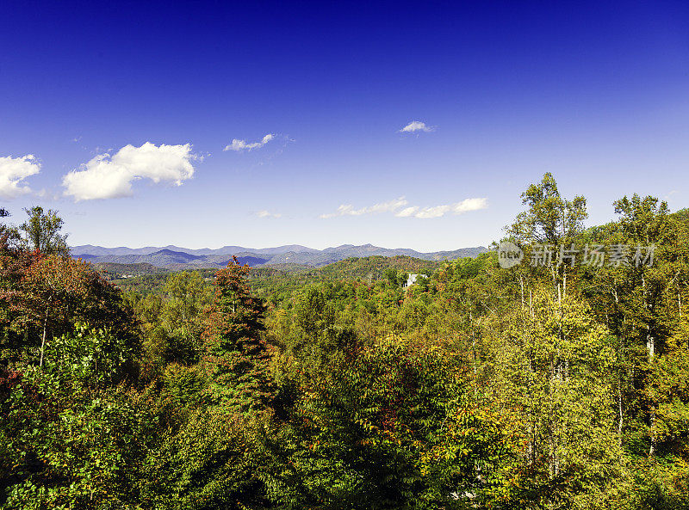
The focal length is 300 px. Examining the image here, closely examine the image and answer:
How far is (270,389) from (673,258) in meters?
33.6

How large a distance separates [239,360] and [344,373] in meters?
9.95

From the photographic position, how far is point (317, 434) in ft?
49.4

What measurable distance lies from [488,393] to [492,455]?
3.94m

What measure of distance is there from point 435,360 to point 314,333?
100ft

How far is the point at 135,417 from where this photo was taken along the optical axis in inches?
372

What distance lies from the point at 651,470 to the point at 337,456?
22.5 meters

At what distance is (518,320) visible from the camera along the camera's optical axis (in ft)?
69.4

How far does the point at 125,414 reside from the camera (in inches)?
368

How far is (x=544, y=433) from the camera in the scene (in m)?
14.3

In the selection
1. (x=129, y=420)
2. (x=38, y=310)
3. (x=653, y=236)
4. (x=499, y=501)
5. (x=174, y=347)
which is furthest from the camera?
(x=174, y=347)

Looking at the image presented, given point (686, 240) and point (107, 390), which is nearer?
point (107, 390)

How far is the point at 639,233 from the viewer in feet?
77.3

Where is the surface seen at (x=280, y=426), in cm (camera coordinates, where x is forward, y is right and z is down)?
(2173, -464, 1239)

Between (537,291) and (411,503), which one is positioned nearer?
(411,503)

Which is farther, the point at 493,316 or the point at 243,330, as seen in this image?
the point at 493,316

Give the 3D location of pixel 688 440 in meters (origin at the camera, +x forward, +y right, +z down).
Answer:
(22.00, 25.18, 13.61)

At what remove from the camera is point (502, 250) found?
31328 mm

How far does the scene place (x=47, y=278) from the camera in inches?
658

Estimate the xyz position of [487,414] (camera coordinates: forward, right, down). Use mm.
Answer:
(13953, 6655, 7394)

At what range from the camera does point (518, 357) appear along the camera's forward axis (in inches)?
606

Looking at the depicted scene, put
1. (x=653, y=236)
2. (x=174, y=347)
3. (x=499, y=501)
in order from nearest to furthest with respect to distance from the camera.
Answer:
1. (x=499, y=501)
2. (x=653, y=236)
3. (x=174, y=347)

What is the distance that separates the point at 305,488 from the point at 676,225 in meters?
31.4
